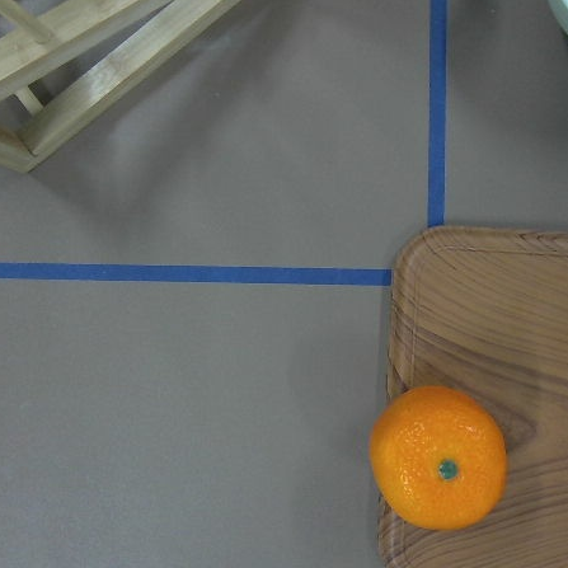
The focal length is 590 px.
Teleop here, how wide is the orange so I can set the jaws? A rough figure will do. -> 0.07 m
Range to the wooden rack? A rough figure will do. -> 0.29 m
